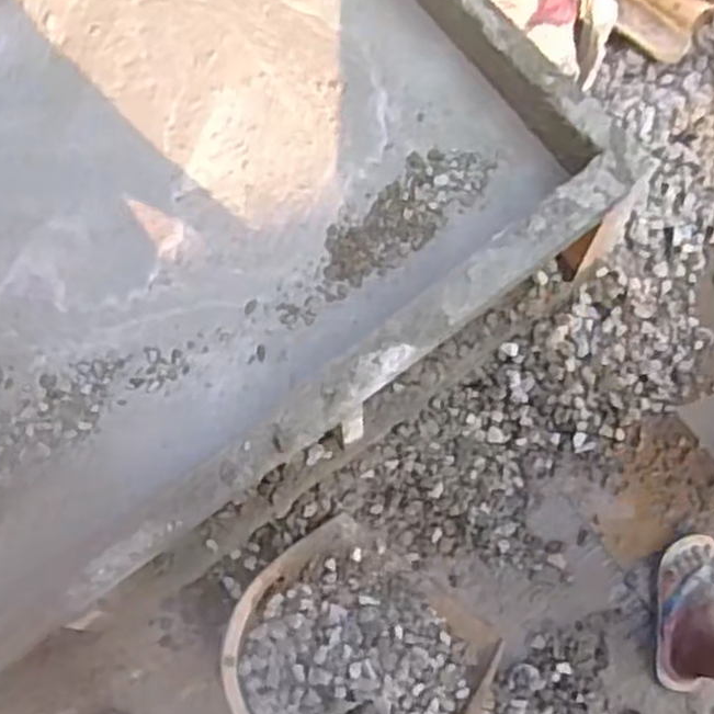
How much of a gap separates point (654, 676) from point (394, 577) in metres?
0.473

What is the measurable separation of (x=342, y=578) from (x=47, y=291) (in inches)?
25.19

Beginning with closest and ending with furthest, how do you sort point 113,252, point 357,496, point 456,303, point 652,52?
point 456,303 < point 113,252 < point 357,496 < point 652,52

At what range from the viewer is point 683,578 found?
138.7 cm

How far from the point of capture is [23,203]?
1284 millimetres

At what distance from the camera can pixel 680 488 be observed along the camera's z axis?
1.470 metres

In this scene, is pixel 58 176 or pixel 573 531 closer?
pixel 58 176

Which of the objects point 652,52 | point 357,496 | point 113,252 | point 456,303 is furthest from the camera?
point 652,52

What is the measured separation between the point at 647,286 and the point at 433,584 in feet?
2.109

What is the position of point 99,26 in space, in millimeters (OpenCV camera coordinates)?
(-389, -480, 1369)

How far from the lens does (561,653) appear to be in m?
1.363

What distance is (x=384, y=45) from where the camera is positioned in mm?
1380

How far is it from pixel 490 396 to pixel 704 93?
2.077 feet

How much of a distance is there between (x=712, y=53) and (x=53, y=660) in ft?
4.864

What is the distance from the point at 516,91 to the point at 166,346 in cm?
62.7

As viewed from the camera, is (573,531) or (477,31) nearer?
(477,31)

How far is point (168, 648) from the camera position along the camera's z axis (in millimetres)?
1326

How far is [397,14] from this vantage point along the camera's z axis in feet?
4.563

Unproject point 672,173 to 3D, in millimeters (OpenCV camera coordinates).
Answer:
(556, -307, 1562)

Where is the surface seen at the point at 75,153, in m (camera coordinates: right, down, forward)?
(-0.419, -0.289, 1.315)

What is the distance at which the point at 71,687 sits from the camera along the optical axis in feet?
4.204

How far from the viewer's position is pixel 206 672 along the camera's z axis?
4.345 ft

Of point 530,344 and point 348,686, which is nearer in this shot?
point 348,686
